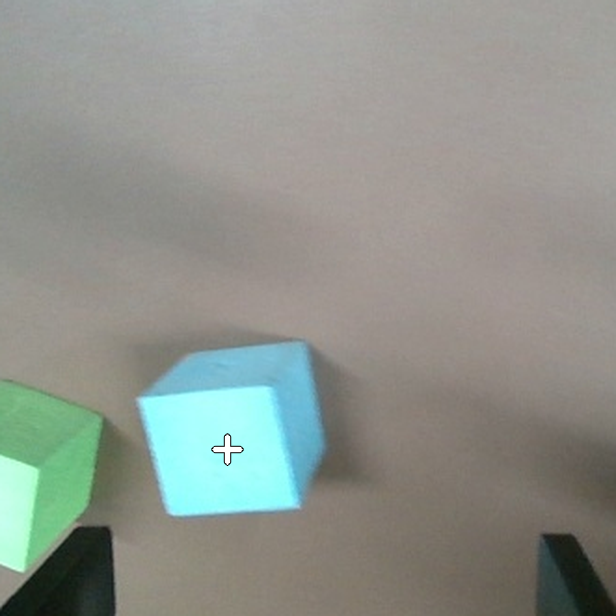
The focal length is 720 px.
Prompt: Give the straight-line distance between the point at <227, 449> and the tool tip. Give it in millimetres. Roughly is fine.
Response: about 158 millimeters

